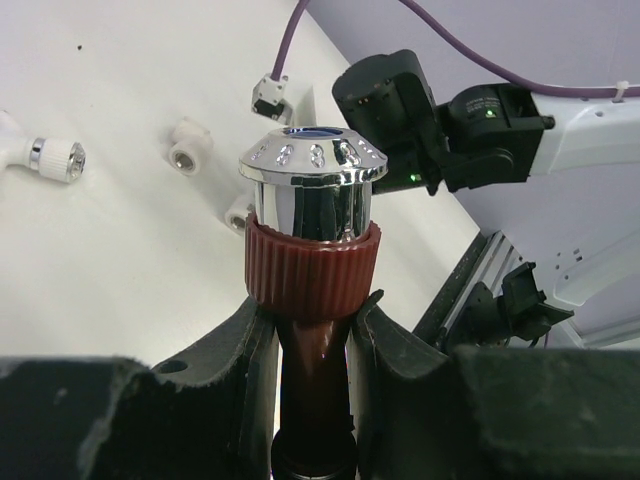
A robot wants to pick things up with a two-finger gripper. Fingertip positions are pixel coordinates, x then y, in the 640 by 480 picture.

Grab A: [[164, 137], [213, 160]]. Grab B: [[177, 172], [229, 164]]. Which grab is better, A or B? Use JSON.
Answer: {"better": "A", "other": "slips"}

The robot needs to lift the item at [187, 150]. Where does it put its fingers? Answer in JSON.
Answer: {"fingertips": [[159, 136], [214, 166]]}

